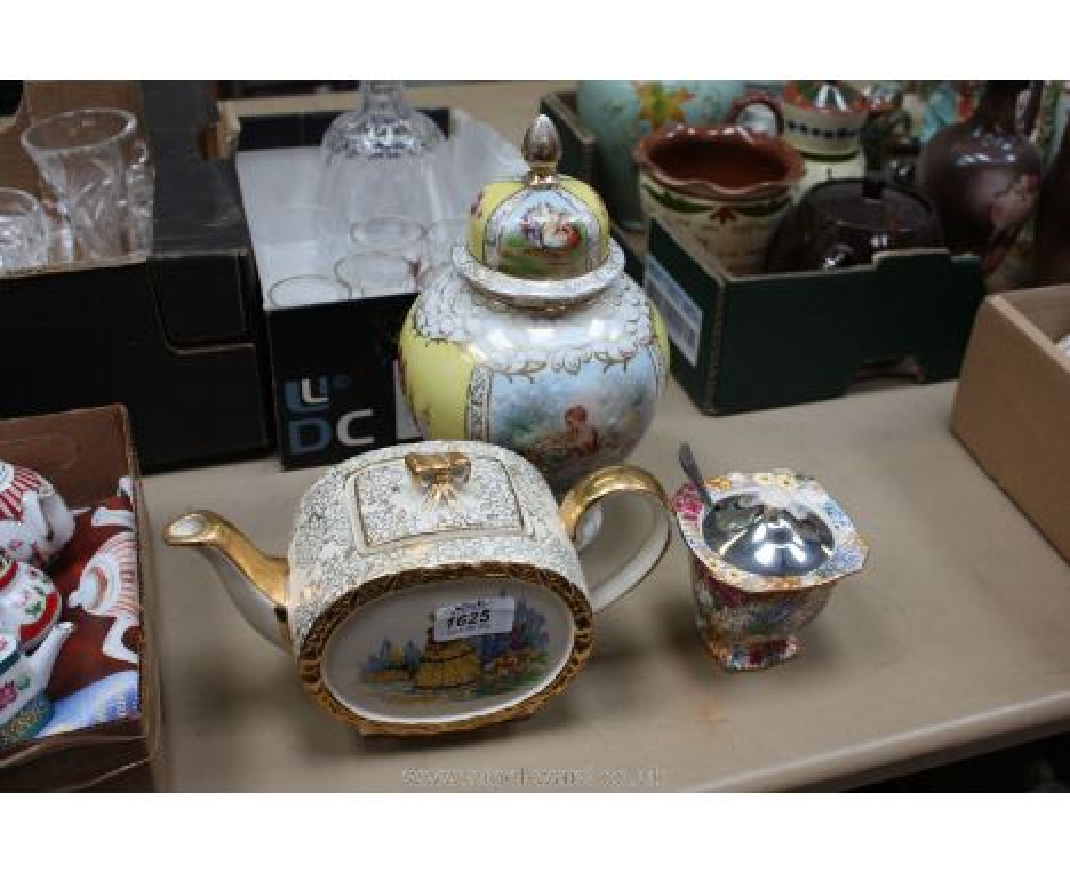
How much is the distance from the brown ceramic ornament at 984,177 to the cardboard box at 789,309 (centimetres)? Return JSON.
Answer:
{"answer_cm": 21.0}
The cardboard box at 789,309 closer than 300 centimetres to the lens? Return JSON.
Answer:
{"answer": true}
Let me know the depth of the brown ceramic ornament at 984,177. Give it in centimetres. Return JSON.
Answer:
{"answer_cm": 132.7}
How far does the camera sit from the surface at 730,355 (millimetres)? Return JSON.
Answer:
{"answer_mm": 1271}
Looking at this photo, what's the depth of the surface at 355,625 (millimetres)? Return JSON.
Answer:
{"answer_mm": 949}
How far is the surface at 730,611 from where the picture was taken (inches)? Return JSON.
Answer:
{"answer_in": 40.9}
